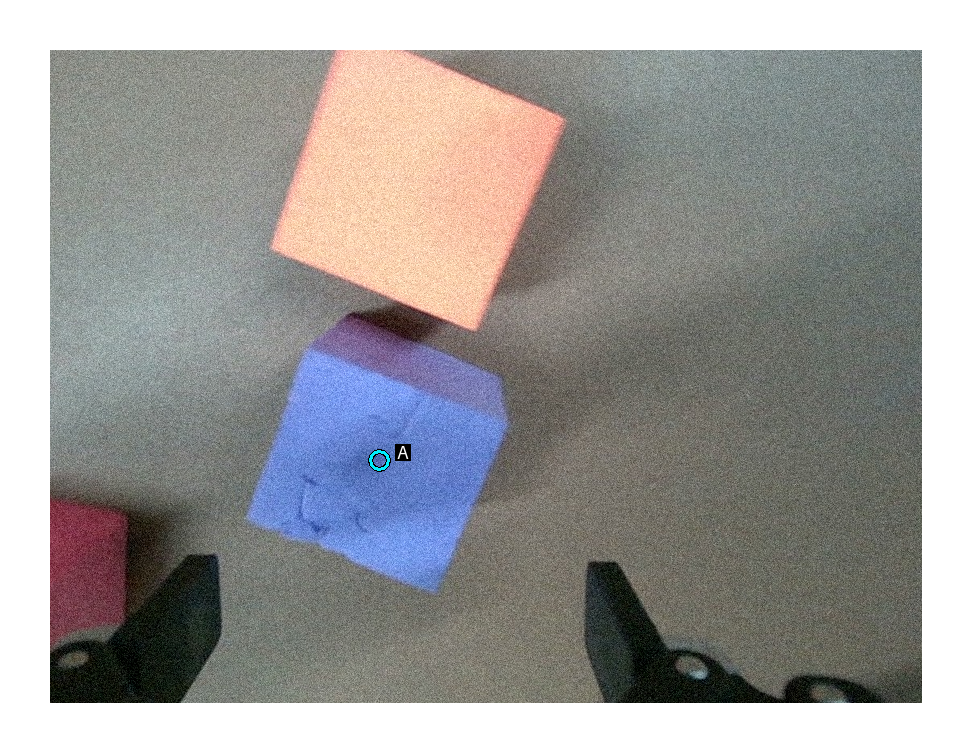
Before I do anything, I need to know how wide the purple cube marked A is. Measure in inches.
2.4
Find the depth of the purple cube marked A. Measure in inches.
7.1
